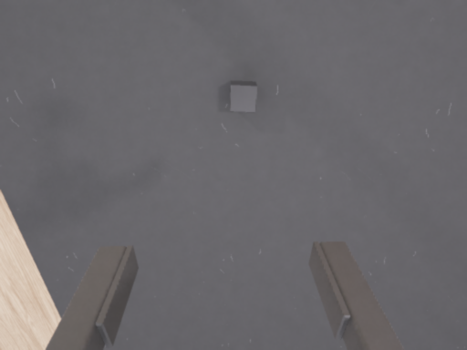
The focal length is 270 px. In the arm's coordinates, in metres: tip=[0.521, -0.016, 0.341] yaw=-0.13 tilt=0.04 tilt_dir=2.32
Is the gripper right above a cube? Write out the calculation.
Cube: pixel (243, 96)
Going straight down, the gripper lands at: (228, 104)
Error right in the image ≈ 0.017 m
Error up in the image ≈ 0.017 m
Image right, in the arm's axes = (cos(yaw), sin(yaw)) = (cos(-0.13), sin(-0.13)) = (0.992, -0.130)
Image up, in the arm's axes = (-sin(yaw), cos(yaw)) = (0.130, 0.992)
Move = error right * image right + error up * image up = 0.017 * (0.992, -0.130) + 0.017 * (0.130, 0.992) = (0.019, 0.015) m
Target = tip + move = (0.521, -0.016) + (0.019, 0.015) = (0.540, -0.001) m
Distance to move = sqrt(0.019^2 + 0.015^2) = 0.024 m
Lined up (within 0.02 m)? 0.024 >= 0.02, so no
